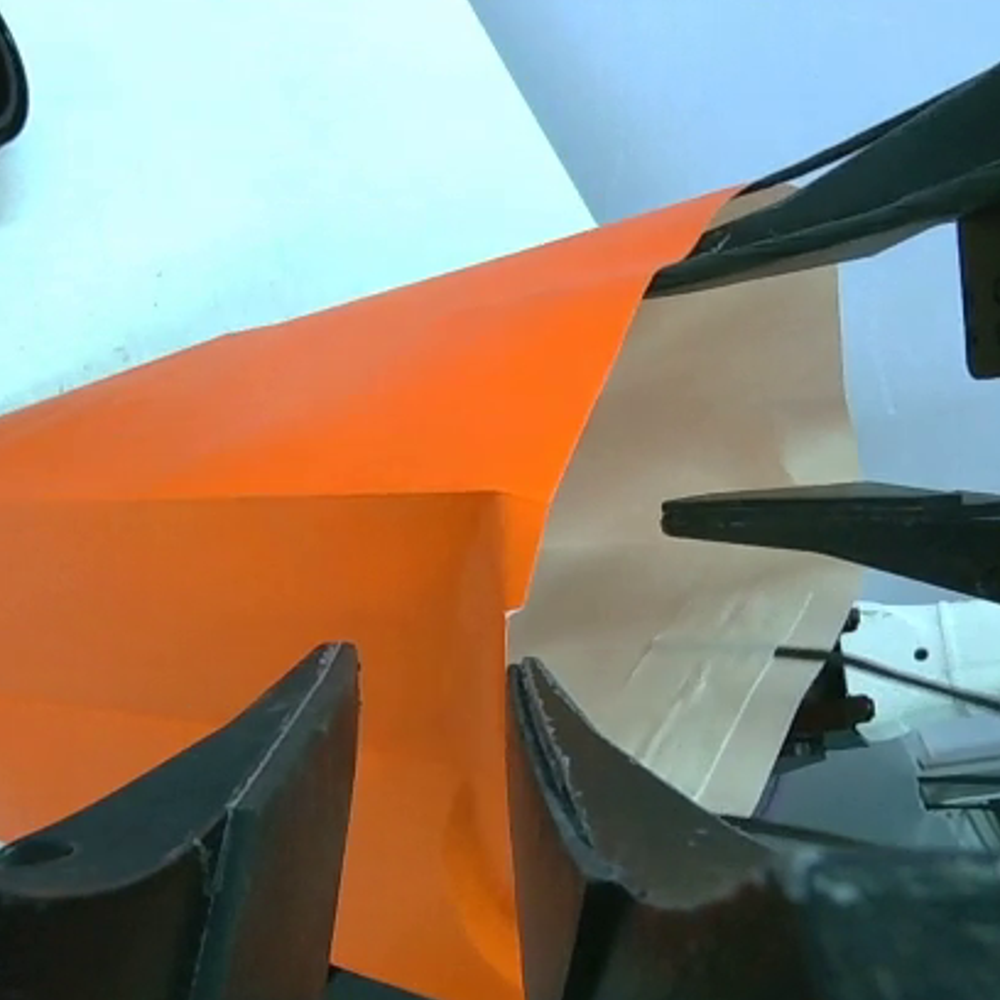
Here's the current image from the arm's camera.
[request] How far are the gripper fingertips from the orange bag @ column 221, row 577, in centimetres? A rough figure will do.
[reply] The distance separating the orange bag @ column 221, row 577 from the fingertips is 6 centimetres.
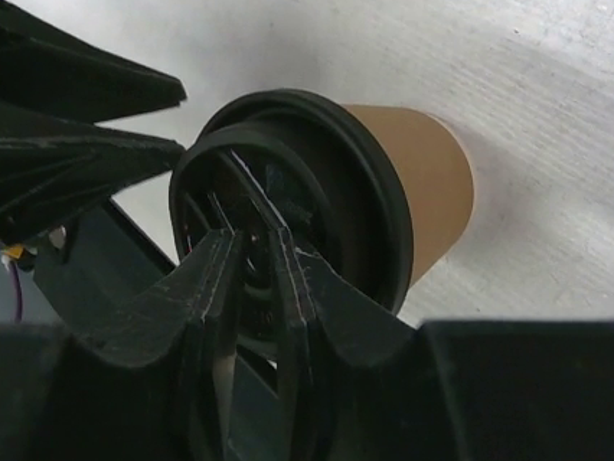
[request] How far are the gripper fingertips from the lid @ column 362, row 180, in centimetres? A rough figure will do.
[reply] The distance separating the lid @ column 362, row 180 from the fingertips is 3 centimetres.
